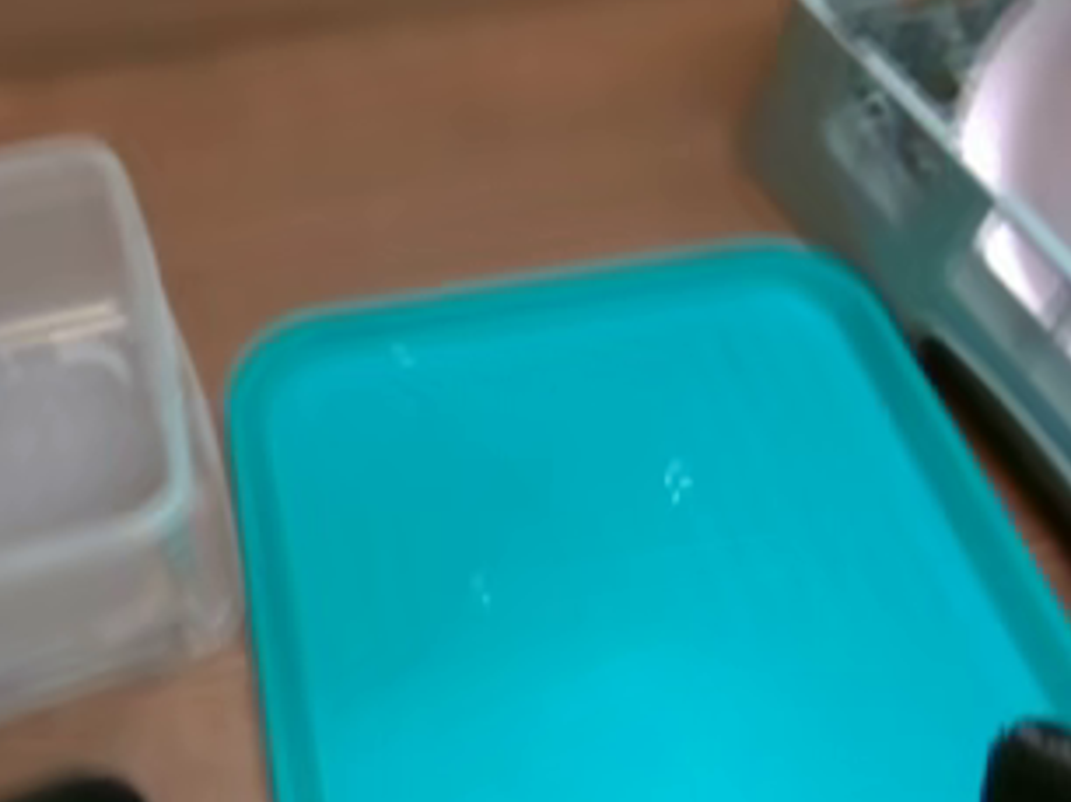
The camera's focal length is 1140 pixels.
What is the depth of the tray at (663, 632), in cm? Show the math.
Actual size: about 30.4 cm
Edge pixels: (259, 684), (1048, 593)
Size in the image = sqrt((1048 - 259)^2 + (684 - 593)^2) = 794 px
Distance from the camera = focal length * actual size / size in the image = 1140 * 30.4 / 794 = 43.6 cm
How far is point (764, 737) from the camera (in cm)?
41.5
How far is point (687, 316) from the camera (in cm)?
53.7
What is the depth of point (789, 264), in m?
0.545
